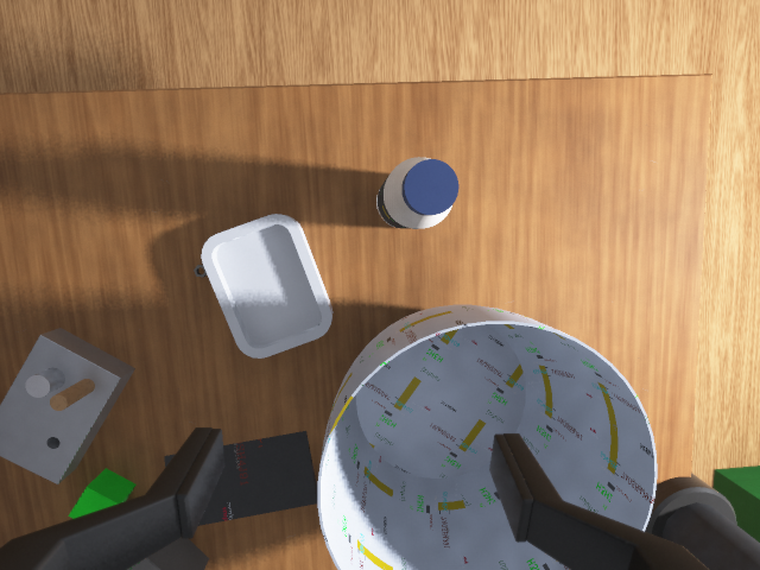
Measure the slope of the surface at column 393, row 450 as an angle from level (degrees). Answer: 0°
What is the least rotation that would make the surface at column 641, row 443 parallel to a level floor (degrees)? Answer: 90°
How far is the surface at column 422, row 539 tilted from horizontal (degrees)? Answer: 81°
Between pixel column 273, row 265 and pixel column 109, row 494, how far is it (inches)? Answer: 9 inches
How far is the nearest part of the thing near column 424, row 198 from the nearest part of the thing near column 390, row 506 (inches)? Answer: 2 inches
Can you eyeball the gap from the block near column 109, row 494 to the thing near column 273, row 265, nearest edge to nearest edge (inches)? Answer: 6 inches
